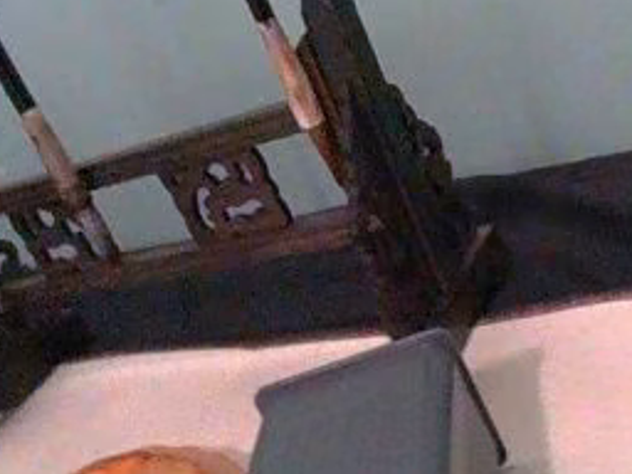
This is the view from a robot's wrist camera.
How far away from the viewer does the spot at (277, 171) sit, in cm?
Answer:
59.3 cm or so.
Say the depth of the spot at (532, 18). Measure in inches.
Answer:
That's 18.0 in.
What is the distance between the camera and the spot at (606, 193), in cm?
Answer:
The depth is 41.5 cm.
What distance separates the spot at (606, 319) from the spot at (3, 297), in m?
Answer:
Roughly 0.285 m in a straight line.
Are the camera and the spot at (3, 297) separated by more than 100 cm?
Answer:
Nope.
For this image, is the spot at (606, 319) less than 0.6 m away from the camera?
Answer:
Yep.
